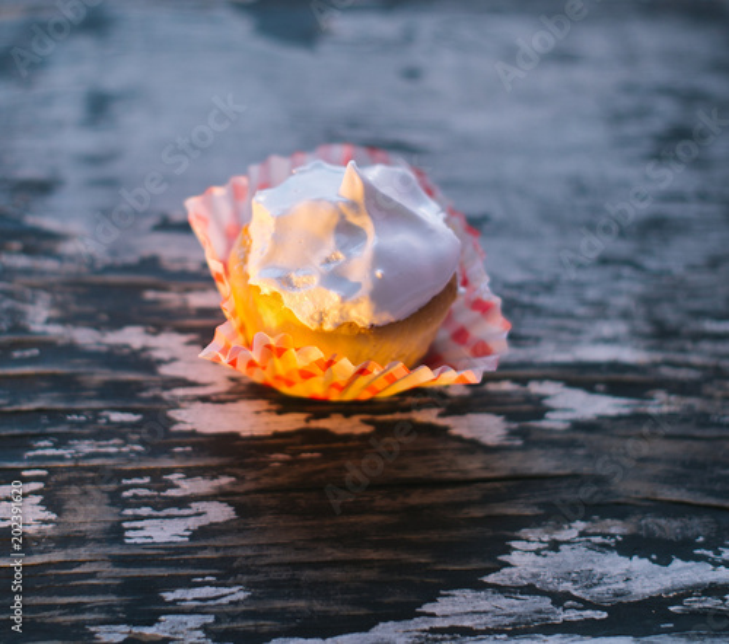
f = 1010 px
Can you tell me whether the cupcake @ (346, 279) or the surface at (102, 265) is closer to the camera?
The cupcake @ (346, 279)
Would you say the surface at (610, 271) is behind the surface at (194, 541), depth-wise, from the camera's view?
Yes
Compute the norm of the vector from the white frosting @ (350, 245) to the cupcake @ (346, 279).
Approximately 11 millimeters
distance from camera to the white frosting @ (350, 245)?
Approximately 263 millimeters
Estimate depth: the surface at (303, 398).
Approximately 285 millimeters
